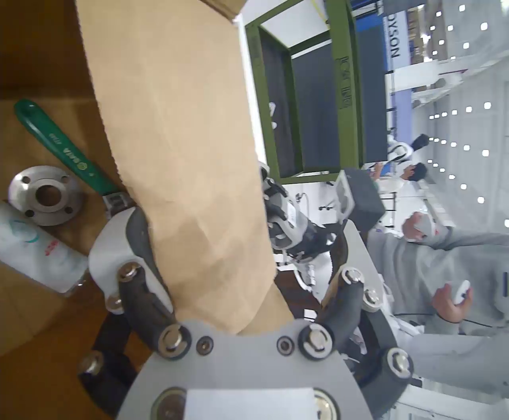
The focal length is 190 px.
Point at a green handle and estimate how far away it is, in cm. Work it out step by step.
Location: (92, 177)
Opposite edges: (56, 157), (71, 142)
Size in the image = √((71 − 56)² + (157 − 142)²) = 21 px
True size ≈ 2.1 cm
Distance = focal length × true size / size in the image = 190 × 2.1 / 21 = 19.0 cm
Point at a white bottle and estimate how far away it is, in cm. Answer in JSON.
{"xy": [48, 263], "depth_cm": 17.0}
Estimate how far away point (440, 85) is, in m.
3.219
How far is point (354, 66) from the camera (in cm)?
65.1
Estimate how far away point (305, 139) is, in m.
1.102
